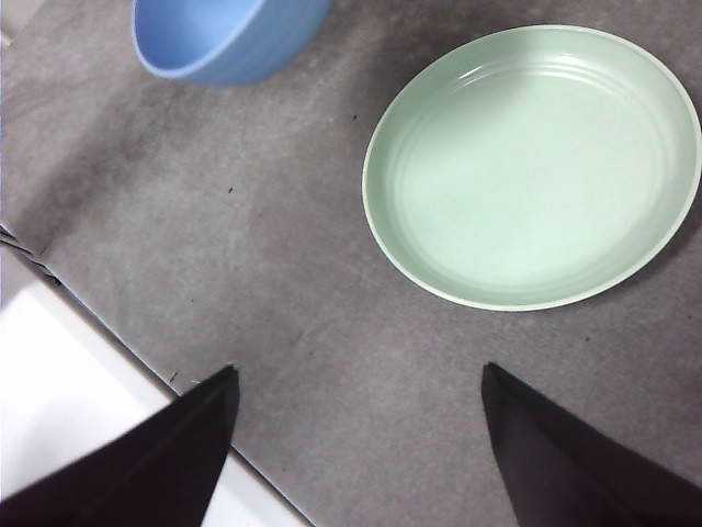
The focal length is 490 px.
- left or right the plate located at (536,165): Right.
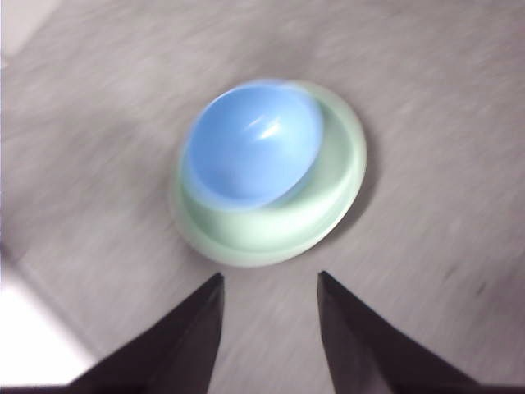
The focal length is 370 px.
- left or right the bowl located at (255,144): Left.
